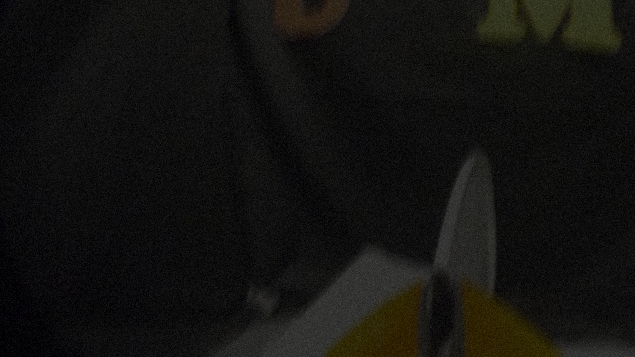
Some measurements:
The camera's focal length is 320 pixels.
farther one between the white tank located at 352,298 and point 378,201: Point 378,201.
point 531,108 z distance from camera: 68.2 centimetres.
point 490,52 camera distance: 68.3 centimetres.
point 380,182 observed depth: 102.4 centimetres.
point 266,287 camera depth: 148.4 centimetres.
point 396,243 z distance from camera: 108.6 centimetres.
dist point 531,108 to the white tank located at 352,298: 70.2 centimetres.
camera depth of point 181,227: 110.8 centimetres.
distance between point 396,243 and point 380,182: 26.3 centimetres.
